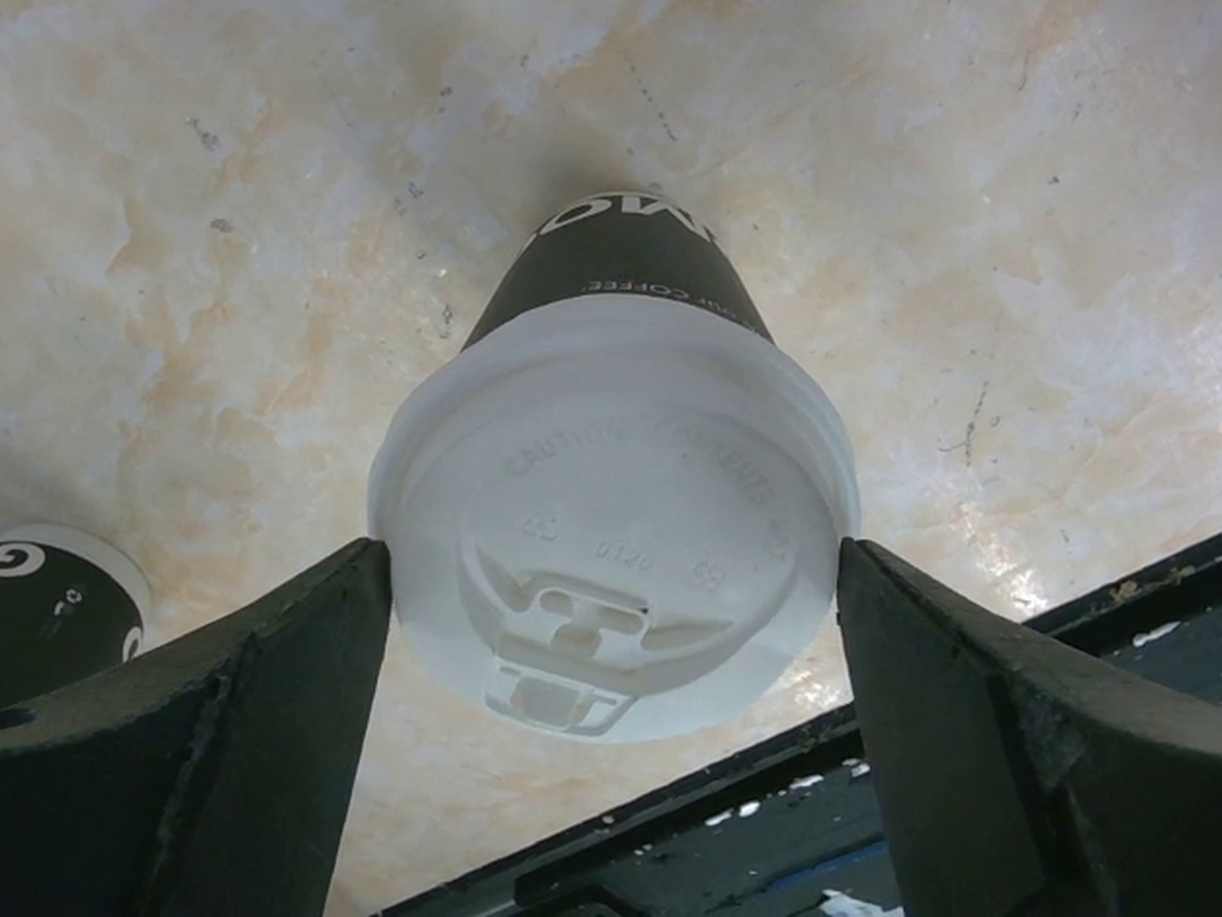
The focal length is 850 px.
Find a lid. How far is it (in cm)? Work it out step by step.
Location: (612, 485)
Edges: (387, 442), (831, 590)
Size in pixels = sqrt((831 - 387)**2 + (590 - 442)**2) = 468 px
True size ~ 8.2 cm
Depth = focal length * true size / size in pixels = 850 * 8.2 / 468 = 14.9 cm
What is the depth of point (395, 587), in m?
0.148
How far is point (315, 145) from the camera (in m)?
0.229
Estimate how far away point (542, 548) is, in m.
0.143
